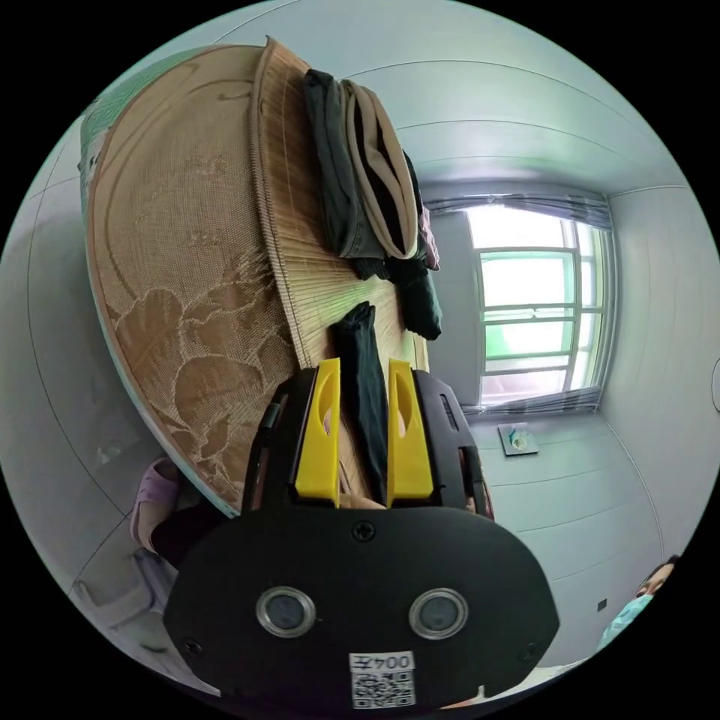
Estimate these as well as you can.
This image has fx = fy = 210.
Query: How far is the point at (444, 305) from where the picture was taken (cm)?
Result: about 232.5 centimetres
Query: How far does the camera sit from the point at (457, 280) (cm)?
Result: about 217.8 centimetres
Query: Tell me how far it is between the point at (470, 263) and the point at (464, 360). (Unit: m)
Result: about 1.241 metres
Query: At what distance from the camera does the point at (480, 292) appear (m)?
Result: about 2.185 metres
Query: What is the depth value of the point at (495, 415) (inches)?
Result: about 112.4 inches
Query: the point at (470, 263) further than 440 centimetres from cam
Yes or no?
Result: no
